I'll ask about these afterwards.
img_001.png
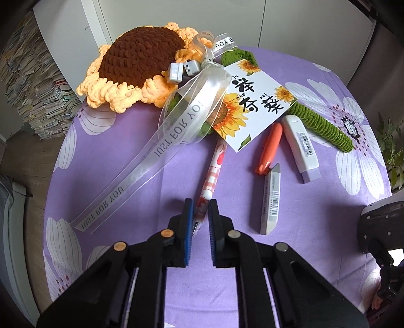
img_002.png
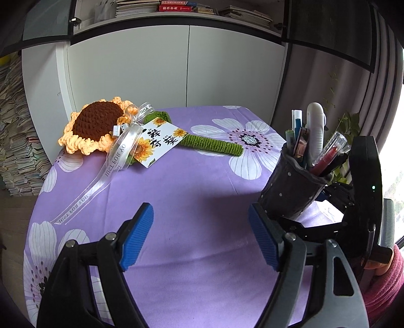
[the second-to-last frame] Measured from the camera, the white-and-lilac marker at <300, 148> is 5.2 inches away.
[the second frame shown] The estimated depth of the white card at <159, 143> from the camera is 10.3 inches.
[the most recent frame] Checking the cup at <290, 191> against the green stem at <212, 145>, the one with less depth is the cup.
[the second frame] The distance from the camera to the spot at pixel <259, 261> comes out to 5.8 inches.
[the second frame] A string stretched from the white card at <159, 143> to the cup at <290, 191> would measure 8.5 inches.
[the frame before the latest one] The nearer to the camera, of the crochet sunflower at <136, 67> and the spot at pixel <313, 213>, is the spot at pixel <313, 213>.
